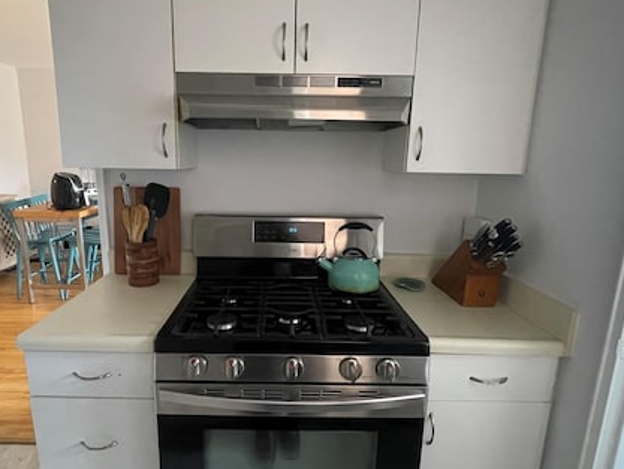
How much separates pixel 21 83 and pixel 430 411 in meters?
6.80

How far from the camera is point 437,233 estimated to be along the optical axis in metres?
1.77

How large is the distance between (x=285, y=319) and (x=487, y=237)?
0.77 m

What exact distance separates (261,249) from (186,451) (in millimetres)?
793

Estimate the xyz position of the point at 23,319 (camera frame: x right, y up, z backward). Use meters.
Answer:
(-2.58, -0.76, -3.28)

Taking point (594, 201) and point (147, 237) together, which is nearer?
point (594, 201)

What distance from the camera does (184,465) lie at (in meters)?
1.11

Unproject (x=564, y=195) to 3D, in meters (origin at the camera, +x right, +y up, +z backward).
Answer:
(0.75, 0.12, -1.25)

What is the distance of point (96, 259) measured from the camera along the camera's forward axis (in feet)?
14.0

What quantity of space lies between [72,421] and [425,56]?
5.24 feet

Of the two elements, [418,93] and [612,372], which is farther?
[418,93]

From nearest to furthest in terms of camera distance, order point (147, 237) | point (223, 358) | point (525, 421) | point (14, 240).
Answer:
point (223, 358) → point (525, 421) → point (147, 237) → point (14, 240)

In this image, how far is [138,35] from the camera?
4.11ft

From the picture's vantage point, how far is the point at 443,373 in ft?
3.93

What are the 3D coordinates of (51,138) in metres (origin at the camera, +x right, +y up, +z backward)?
(-3.89, 1.43, -5.59)

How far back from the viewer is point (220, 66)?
1285 mm

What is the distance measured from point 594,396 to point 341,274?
80 cm

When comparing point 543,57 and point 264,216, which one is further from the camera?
point 264,216

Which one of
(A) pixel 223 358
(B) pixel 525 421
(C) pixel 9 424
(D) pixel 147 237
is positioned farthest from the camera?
(C) pixel 9 424

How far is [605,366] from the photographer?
108cm

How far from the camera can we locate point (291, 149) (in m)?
1.67

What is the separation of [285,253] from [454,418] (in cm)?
84

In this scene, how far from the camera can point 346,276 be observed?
1472mm
